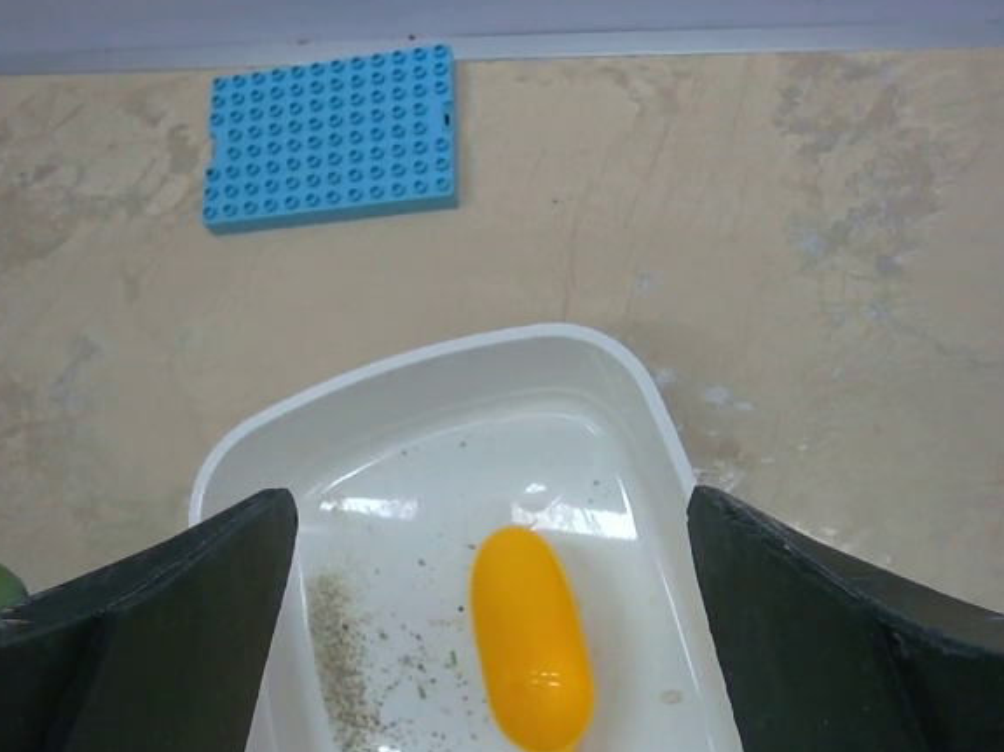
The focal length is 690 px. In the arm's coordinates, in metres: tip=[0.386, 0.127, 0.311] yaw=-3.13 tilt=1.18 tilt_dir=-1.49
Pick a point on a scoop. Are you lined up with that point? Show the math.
Scoop: pixel (522, 602)
Going straight down, the gripper lands at: (565, 581)
Gap right in the picture ≈ -0.023 m
Gap up in the picture ≈ -0.012 m
Picture right, in the arm's axes = (cos(yaw), sin(yaw)) = (cos(-3.13), sin(-3.13)) = (-1.000, -0.012)
Picture up, in the arm's axes = (-sin(yaw), cos(yaw)) = (0.012, -1.000)
Move = gap right · picture right + gap up · picture up = -0.023 · (-1.000, -0.012) + (-0.012) · (0.012, -1.000) = (0.023, 0.012) m
New position = tip + move = (0.386, 0.127) + (0.023, 0.012) = (0.409, 0.139) m
Distance to move = √(0.023² + 0.012²) = 0.026 m
Lined up (within 0.02 m)? 0.026 ≥ 0.02, so no
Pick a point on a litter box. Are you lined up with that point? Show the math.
Litter box: pixel (538, 426)
Going straight down, the gripper lands at: (565, 581)
Gap right in the picture ≈ -0.018 m
Gap up in the picture ≈ 0.101 m
Picture right, in the arm's axes = (cos(yaw), sin(yaw)) = (cos(-3.13), sin(-3.13)) = (-1.000, -0.012)
Picture up, in the arm's axes = (-sin(yaw), cos(yaw)) = (0.012, -1.000)
Move = gap right · picture right + gap up · picture up = -0.018 · (-1.000, -0.012) + 0.101 · (0.012, -1.000) = (0.019, -0.101) m
New position = tip + move = (0.386, 0.127) + (0.019, -0.101) = (0.405, 0.026) m
Distance to move = √(0.019² + (-0.101)²) = 0.103 m
Lined up (within 0.02 m)? 0.103 ≥ 0.02, so no
